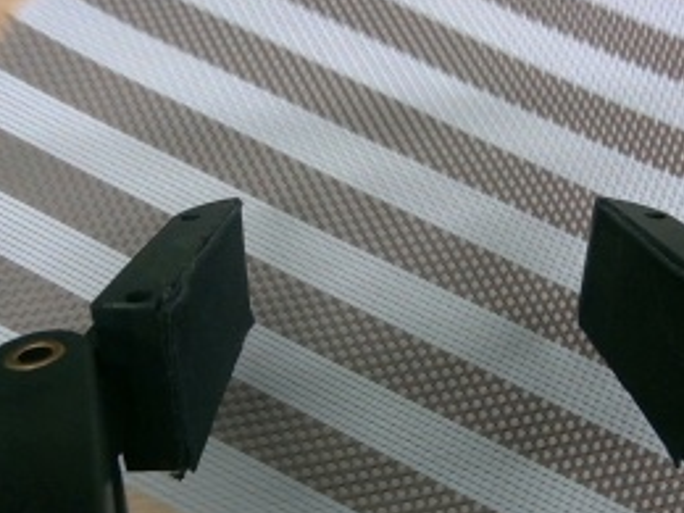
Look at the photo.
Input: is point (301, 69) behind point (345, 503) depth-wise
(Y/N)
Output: Y
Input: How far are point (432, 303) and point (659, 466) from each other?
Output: 7.1 cm
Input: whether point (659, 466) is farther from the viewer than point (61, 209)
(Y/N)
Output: N
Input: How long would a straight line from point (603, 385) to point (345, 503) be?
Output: 7.3 cm
